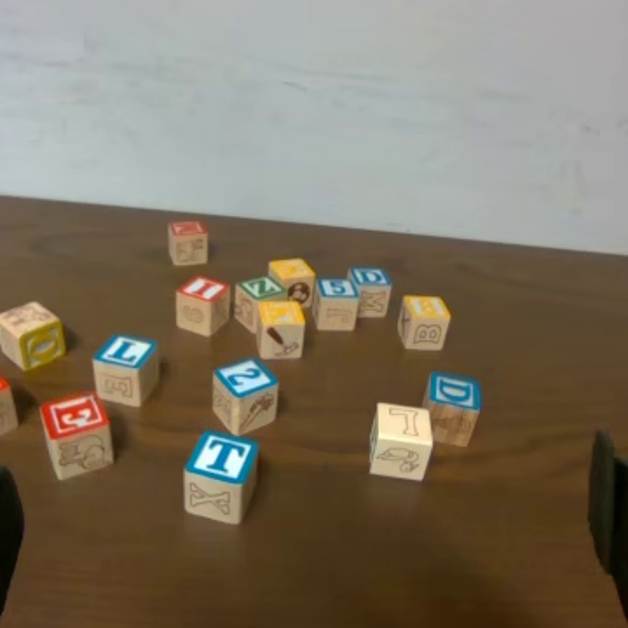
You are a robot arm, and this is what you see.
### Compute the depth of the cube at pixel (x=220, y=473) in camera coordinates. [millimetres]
273

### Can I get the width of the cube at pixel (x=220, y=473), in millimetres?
34

